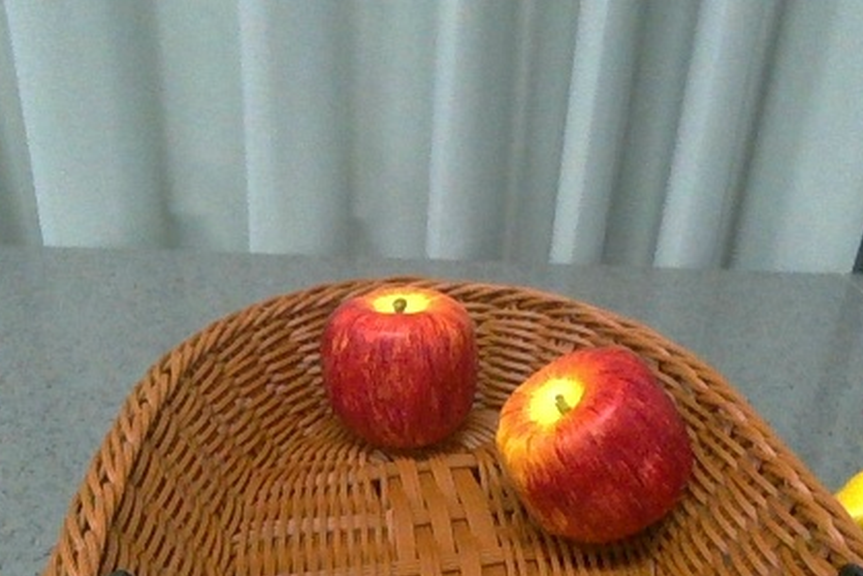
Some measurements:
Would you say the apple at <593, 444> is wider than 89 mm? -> No.
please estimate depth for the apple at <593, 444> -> Around 0.282 m.
